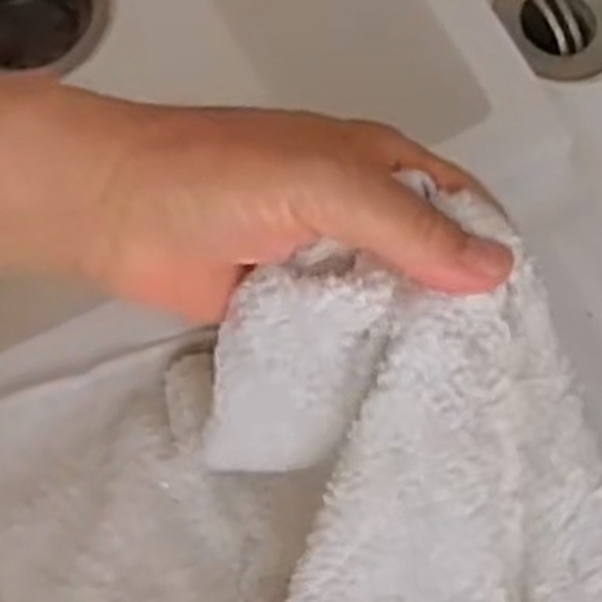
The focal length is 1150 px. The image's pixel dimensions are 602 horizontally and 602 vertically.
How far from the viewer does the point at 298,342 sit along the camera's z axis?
1.092 feet

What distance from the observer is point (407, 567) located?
1.103 ft

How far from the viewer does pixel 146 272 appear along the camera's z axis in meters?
0.329

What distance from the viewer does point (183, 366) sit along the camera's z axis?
1.357 ft

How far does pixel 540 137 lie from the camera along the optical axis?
45.4 cm

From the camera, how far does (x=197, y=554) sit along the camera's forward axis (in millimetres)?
403

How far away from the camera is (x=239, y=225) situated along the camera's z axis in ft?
1.021

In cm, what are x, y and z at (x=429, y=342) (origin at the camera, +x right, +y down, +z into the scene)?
(3.5, 1.1, 31.7)

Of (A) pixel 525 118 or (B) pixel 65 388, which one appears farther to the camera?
(A) pixel 525 118

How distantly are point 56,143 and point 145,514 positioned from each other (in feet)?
0.496

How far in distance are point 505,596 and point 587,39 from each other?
0.906 ft

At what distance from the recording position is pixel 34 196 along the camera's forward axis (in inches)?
12.17

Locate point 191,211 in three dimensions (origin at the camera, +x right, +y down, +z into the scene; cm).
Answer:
(-2.9, -2.4, 31.0)

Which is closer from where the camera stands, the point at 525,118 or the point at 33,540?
the point at 33,540

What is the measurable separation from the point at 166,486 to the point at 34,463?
0.046 m

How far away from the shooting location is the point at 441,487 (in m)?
0.327

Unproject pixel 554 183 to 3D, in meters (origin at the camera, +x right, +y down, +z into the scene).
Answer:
(0.103, -0.047, 0.459)

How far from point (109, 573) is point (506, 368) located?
0.518ft

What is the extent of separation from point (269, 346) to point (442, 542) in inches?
2.91

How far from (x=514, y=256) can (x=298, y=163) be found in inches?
2.58

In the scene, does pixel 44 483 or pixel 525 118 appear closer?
pixel 44 483
